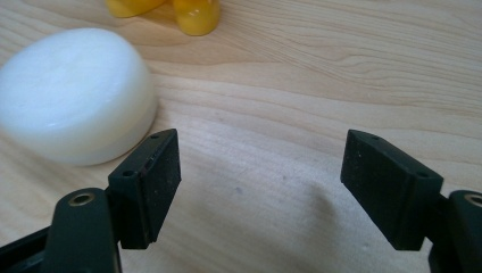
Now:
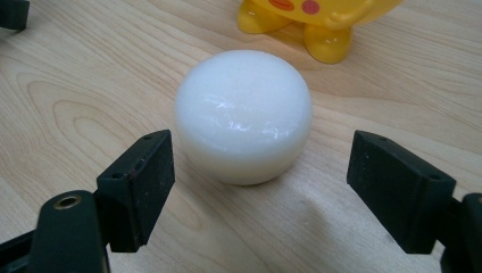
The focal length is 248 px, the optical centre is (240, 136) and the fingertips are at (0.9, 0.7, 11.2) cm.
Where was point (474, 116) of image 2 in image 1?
[330, 65]
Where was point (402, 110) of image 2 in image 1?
[265, 69]
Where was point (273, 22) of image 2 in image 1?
[143, 3]
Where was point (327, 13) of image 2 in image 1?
out of view
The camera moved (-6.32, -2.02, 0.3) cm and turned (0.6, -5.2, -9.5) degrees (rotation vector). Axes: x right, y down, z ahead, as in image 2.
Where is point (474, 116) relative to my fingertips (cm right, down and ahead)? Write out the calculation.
In image 1: (330, 65)
Lens distortion: small
With the camera's turn undone = (330, 65) rotated by (-0.6, 5.2, 9.5) degrees = (367, 83)
Parallax in x = 367 - 474 = -107 px
Pixels from centre = 367 - 240 = 127 px
Depth = (focal length · move right - pixels from centre · move ahead) / parallax = (248 · (-6.32) - 127 · 0.3) / (-107) = (-1567.36 - 38.1) / (-107) = -1605.46 / (-107) = 15.0 cm
Right of the camera = (x - centre x) · depth / focal length = (474 - 240) · 15.0 / 248 = 14.2 cm
Down from the camera = (y - centre y) · depth / focal length = (116 - 136) · 15.0 / 248 = -1.2 cm
Offset = (right, down, depth) - fingertips = (14.2, -1.2, 15.0) - (0.9, 0.7, 11.2) = (13.3, -1.9, 3.8) cm
If I closed now, would that point be between the fingertips? no
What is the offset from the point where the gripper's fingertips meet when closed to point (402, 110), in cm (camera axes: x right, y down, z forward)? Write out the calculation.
In image 1: (265, 69)
Lens distortion: small
With the camera's turn undone = (265, 69) rotated by (-0.6, 5.2, 9.5) degrees = (299, 78)
Parallax in x = 299 - 402 = -103 px
Pixels from centre = 299 - 240 = 59 px
Depth = (focal length · move right - pixels from centre · move ahead) / parallax = (248 · (-6.32) - 59 · 0.3) / (-103) = (-1567.36 - 17.7) / (-103) = -1585.06 / (-103) = 15.4 cm
Right of the camera = (x - centre x) · depth / focal length = (402 - 240) · 15.4 / 248 = 10.1 cm
Down from the camera = (y - centre y) · depth / focal length = (110 - 136) · 15.4 / 248 = -1.6 cm
Offset = (right, down, depth) - fingertips = (10.1, -1.6, 15.4) - (0.9, 0.7, 11.2) = (9.2, -2.3, 4.2) cm
If I closed now, would that point be between the fingertips? no
